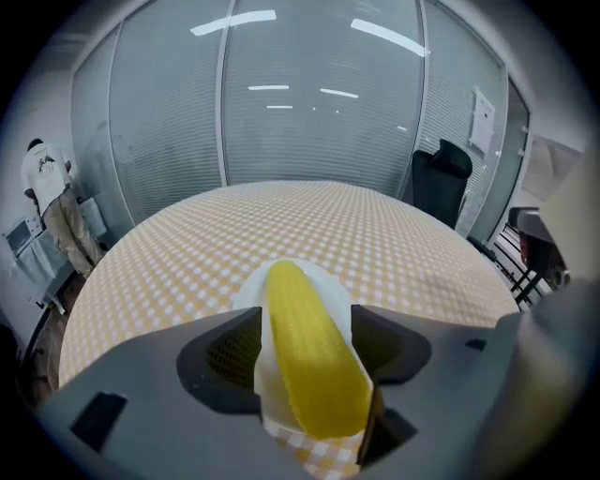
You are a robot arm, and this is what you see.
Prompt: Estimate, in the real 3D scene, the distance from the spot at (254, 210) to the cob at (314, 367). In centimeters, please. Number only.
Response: 33.5

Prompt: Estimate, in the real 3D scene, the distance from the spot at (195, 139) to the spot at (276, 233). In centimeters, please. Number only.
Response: 80.9

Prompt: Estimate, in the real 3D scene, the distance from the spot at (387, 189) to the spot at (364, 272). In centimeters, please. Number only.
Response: 81.3

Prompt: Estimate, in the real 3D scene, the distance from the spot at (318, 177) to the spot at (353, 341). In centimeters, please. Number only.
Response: 77.8

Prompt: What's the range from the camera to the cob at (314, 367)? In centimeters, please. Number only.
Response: 5.7

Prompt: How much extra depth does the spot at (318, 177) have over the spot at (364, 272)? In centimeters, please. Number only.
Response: 54.8

